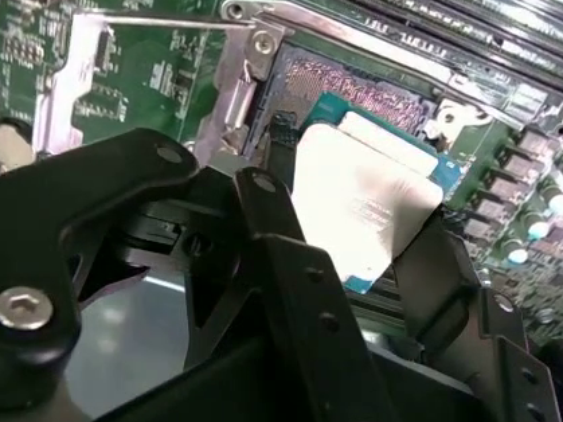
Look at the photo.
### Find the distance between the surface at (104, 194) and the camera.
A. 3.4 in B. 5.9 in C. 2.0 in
A. 3.4 in

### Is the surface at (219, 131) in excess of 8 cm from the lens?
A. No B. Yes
B. Yes

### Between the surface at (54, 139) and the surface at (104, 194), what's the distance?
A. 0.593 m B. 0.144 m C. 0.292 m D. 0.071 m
D. 0.071 m

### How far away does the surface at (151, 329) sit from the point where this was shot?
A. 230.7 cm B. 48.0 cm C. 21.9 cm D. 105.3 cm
C. 21.9 cm

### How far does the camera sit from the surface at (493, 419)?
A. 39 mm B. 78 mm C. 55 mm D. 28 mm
B. 78 mm

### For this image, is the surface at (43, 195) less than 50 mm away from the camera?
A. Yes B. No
B. No

